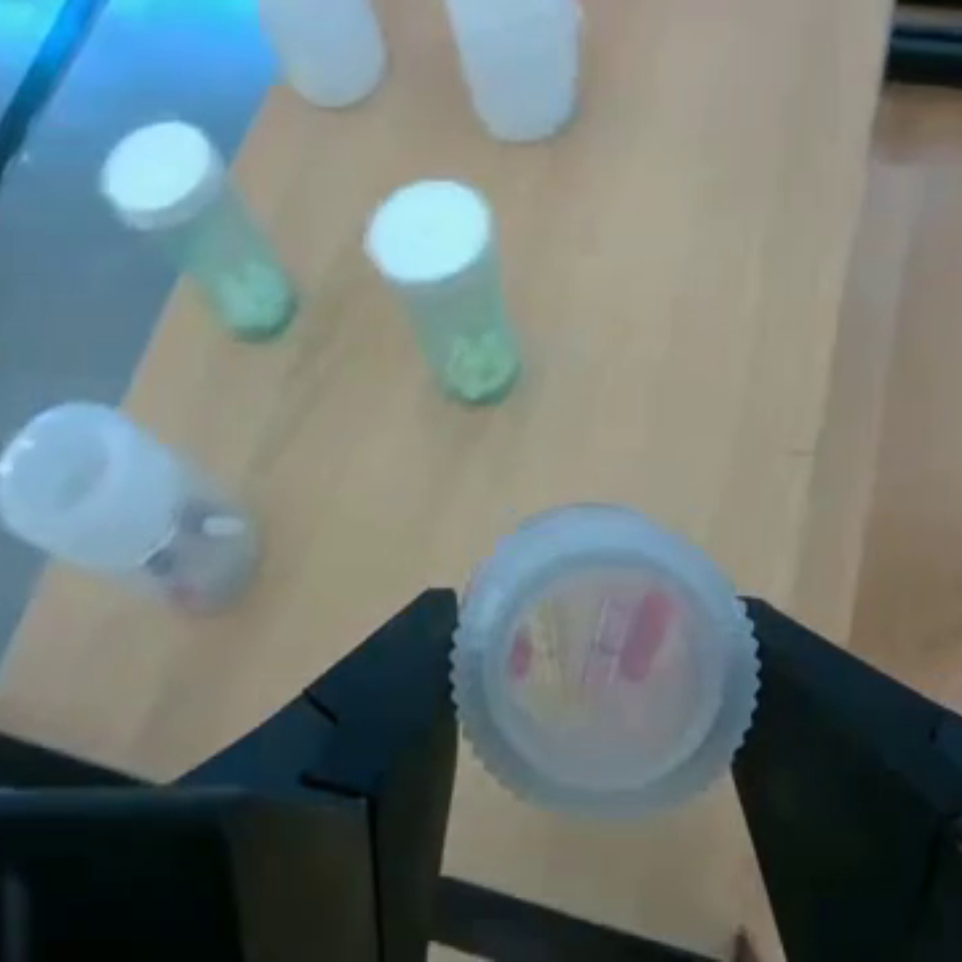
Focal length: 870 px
Find the true width of the white cap seen at (161, 172). [inches] Digits only.
1.1
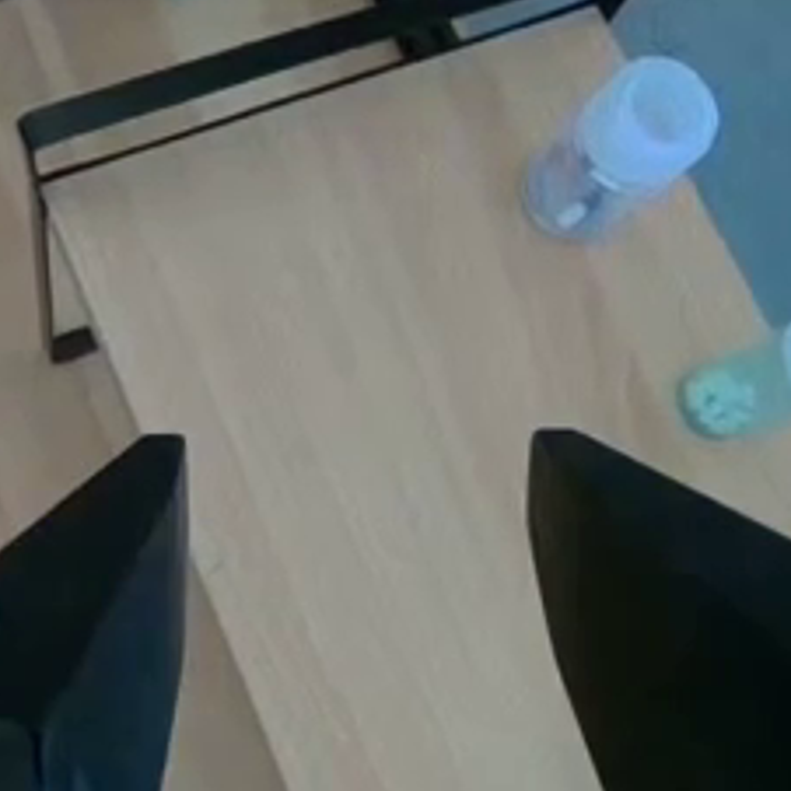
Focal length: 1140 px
Find the true width of the small translucent bottle seen at (635, 145). [inches] Digits only.
1.2
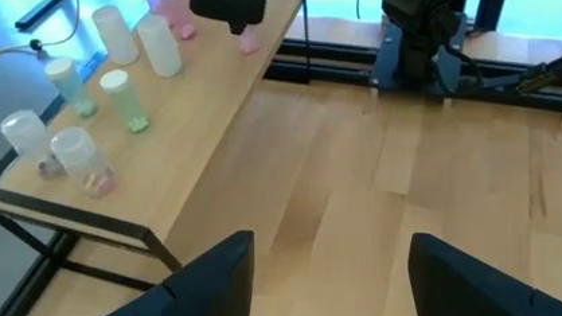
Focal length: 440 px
Find the true width of the translucent white bottle seen at (73, 147). [inches] Digits only.
1.2
